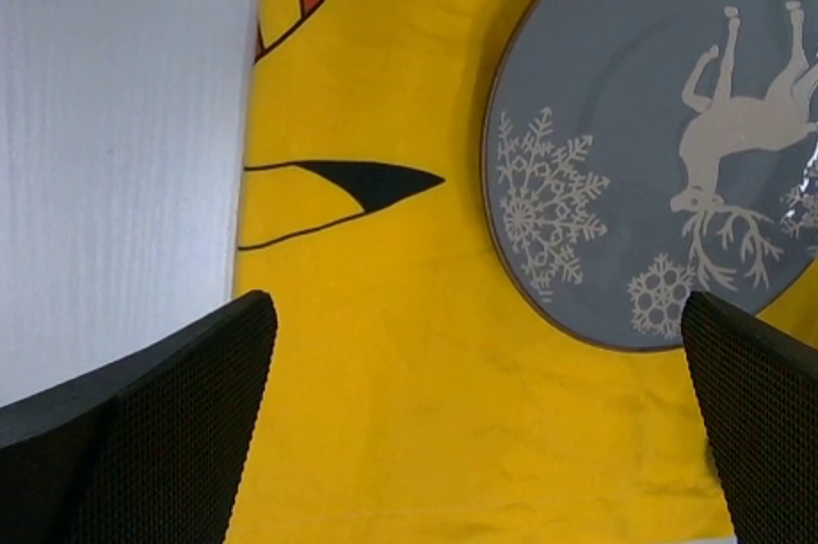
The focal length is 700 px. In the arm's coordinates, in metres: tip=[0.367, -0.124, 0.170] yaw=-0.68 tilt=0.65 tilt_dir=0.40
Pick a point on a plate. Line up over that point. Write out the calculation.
Plate: pixel (681, 112)
Spot straight below the gripper: (353, 161)
Offset right in the picture ≈ 0.152 m
Offset up in the picture ≈ 0.012 m
Picture right, in the arm's axes = (cos(yaw), sin(yaw)) = (cos(-0.68), sin(-0.68)) = (0.778, -0.629)
Picture up, in the arm's axes = (-sin(yaw), cos(yaw)) = (0.629, 0.778)
Move = offset right × picture right + offset up × picture up = 0.152 × (0.778, -0.629) + 0.012 × (0.629, 0.778) = (0.126, -0.086) m
New position = tip + move = (0.367, -0.124) + (0.126, -0.086) = (0.493, -0.210) m
Length of the move = √(0.126² + (-0.086)²) = 0.153 m
Lined up already (within 0.02 m)? 0.153 ≥ 0.02, so no
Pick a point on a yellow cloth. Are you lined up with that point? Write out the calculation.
Yellow cloth: pixel (441, 432)
Spot straight below the gripper: (353, 161)
Offset right in the picture ≈ 0.037 m
Offset up in the picture ≈ -0.141 m
Picture right, in the arm's axes = (cos(yaw), sin(yaw)) = (cos(-0.68), sin(-0.68)) = (0.778, -0.629)
Picture up, in the arm's axes = (-sin(yaw), cos(yaw)) = (0.629, 0.778)
Move = offset right × picture right + offset up × picture up = 0.037 × (0.778, -0.629) + (-0.141) × (0.629, 0.778) = (-0.060, -0.133) m
New position = tip + move = (0.367, -0.124) + (-0.060, -0.133) = (0.307, -0.257) m
Length of the move = √((-0.060)² + (-0.133)²) = 0.146 m
Lined up (within 0.02 m)? 0.146 ≥ 0.02, so no
